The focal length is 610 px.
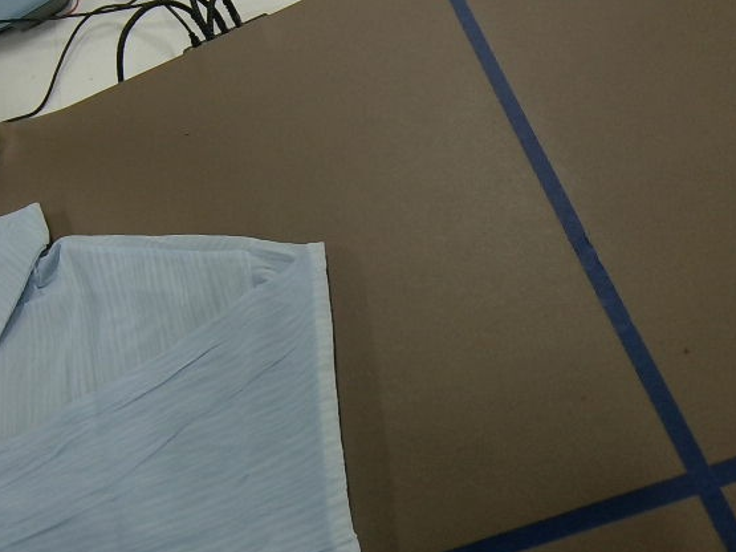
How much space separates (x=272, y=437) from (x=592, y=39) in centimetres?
31.5

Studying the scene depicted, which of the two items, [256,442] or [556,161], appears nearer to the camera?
[256,442]

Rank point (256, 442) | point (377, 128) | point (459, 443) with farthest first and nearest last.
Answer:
point (377, 128) > point (256, 442) > point (459, 443)

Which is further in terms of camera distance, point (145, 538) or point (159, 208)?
point (159, 208)

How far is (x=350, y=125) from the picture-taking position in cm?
41.5

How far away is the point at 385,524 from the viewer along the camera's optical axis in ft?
1.021

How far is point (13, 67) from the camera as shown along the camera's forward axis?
693mm

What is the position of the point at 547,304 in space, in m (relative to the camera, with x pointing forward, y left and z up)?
(0.336, -0.097, -0.015)

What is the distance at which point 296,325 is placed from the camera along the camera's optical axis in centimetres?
36.2

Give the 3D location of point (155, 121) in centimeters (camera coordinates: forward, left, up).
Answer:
(46.1, 16.1, 11.8)

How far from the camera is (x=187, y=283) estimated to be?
1.303 feet

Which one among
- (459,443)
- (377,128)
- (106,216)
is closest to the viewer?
(459,443)

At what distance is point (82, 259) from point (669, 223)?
37.3cm

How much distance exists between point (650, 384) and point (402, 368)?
0.125 meters

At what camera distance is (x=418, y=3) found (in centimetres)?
44.2

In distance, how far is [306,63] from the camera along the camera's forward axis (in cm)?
44.6

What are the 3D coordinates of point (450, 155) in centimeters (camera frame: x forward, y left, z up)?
(38.6, -5.1, 7.5)

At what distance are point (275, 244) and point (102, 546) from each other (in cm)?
20.1

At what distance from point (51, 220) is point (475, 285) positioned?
0.315 m

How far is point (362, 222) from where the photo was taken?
38.4 centimetres

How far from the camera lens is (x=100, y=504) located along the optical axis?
351mm

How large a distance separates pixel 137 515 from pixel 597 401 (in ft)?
0.844
